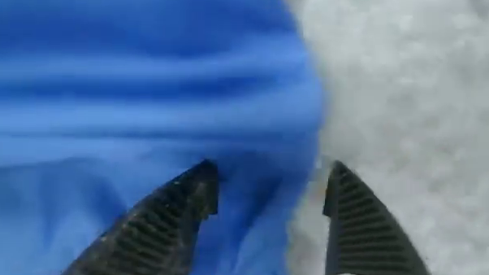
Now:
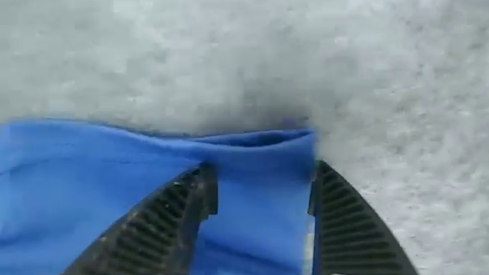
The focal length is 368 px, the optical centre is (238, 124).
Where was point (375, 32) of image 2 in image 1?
[436, 75]
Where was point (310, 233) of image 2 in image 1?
hidden
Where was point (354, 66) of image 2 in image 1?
[411, 104]
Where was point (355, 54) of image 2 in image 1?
[414, 93]
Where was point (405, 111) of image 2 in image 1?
[450, 152]
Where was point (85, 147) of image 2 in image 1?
[136, 158]
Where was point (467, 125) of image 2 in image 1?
out of view
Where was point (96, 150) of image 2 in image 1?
[146, 162]
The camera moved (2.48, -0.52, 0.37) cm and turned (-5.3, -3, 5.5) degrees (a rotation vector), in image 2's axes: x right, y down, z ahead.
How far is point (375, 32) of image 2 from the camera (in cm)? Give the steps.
In image 1: (436, 75)
Lens distortion: small
With the camera's turn undone = (436, 75) rotated by (5.3, 3, -5.5) degrees = (458, 17)
Shift in x = 458 - 375 = 83 px
Pixels from centre = 458 - 238 = 220 px
Depth = (focal length * move right - pixels from centre * move ahead) / shift = (368 * 2.48 - 220 * 0.37) / 83 = (912.64 - 81.4) / 83 = 831.24 / 83 = 10.0 cm
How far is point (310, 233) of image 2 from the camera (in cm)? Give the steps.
In image 1: hidden, so can't triangulate
Depth by eye: about 14.7 cm
